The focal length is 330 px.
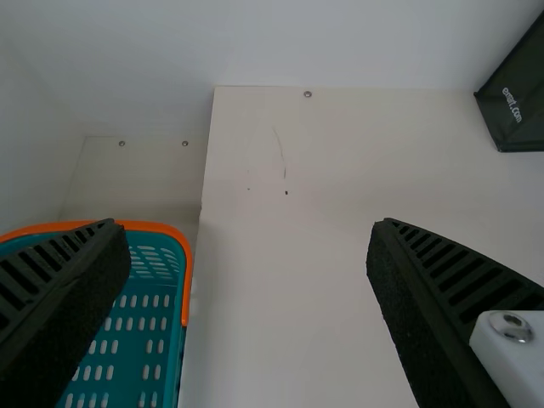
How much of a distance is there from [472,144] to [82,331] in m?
0.62

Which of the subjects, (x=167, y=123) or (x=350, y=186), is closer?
(x=350, y=186)

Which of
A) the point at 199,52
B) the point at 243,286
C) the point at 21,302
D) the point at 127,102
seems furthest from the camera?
the point at 127,102

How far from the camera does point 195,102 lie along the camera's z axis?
0.64 m

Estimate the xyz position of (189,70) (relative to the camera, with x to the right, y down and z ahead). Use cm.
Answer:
(-14.3, -22.4, 57.4)

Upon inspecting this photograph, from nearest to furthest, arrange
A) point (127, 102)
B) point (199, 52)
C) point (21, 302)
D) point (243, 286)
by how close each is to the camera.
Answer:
point (21, 302)
point (243, 286)
point (199, 52)
point (127, 102)

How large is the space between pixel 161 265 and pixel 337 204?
28.0 centimetres

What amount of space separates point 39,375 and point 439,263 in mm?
97

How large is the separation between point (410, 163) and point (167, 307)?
0.45m

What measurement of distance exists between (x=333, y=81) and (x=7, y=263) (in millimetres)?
590

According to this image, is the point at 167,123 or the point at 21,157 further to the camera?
the point at 167,123

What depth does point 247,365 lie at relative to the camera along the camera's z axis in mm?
391

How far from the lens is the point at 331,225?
477 millimetres

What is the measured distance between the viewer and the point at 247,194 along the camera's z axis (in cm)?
50.1

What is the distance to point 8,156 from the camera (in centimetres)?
52.1

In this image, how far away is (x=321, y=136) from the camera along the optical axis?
55.4 centimetres

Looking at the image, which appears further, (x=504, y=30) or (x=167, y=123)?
(x=167, y=123)

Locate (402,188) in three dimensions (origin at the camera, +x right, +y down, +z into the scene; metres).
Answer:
(0.200, -0.016, 0.508)

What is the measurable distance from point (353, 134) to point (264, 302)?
1.017ft

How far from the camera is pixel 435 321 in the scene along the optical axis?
0.239 feet

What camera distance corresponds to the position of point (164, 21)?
0.49 metres

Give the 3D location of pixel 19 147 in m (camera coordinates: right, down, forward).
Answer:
(-0.417, -0.085, 0.542)

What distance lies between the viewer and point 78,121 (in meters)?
0.68
